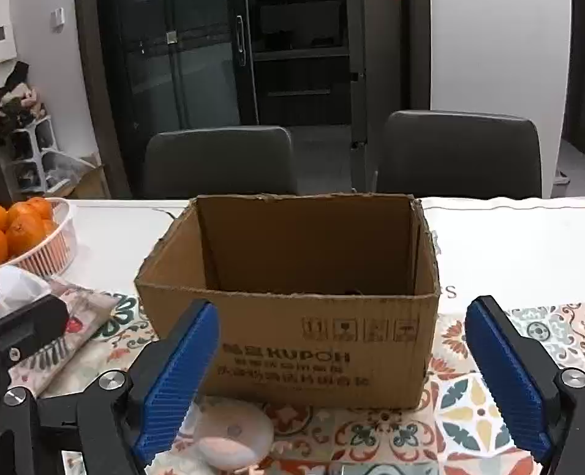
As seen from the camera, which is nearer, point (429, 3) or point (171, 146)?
point (171, 146)

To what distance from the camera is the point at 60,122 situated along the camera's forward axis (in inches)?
65.43

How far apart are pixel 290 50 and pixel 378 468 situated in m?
3.286

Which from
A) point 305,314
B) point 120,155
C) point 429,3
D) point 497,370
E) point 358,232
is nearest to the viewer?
point 497,370

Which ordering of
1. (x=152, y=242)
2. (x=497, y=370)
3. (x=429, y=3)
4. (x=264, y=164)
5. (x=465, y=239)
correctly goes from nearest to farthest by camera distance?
(x=497, y=370) < (x=465, y=239) < (x=152, y=242) < (x=264, y=164) < (x=429, y=3)

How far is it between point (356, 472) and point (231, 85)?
1.562m

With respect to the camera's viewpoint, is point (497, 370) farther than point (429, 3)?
No

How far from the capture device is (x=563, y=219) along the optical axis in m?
0.535

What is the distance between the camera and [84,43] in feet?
4.646

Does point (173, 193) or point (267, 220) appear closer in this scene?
point (267, 220)

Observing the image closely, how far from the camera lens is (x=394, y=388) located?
0.969 ft

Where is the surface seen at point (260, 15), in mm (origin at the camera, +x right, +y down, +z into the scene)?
(-343, -1992, 3000)

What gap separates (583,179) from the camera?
2130mm

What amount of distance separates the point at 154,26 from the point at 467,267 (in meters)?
1.641

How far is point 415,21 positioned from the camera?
1165 mm

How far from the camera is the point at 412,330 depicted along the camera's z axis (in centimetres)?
25.0

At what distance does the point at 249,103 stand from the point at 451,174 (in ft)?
3.430

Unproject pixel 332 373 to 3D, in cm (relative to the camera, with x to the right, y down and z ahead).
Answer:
(3.0, 11.0, 29.2)

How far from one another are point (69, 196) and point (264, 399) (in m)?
1.684

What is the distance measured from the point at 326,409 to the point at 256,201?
0.216 m

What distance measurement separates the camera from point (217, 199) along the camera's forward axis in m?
0.390

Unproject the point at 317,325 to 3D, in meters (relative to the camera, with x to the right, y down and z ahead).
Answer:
(0.017, 0.062, 0.261)

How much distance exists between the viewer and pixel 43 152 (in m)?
1.617
